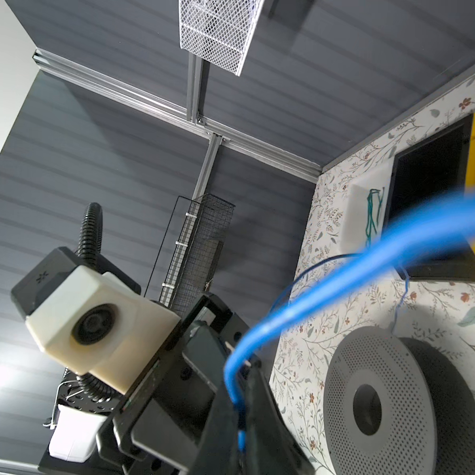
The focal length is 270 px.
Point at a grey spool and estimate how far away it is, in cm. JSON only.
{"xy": [401, 414], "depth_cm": 30.0}
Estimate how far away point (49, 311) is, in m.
0.11
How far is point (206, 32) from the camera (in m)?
0.39
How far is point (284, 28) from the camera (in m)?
0.50
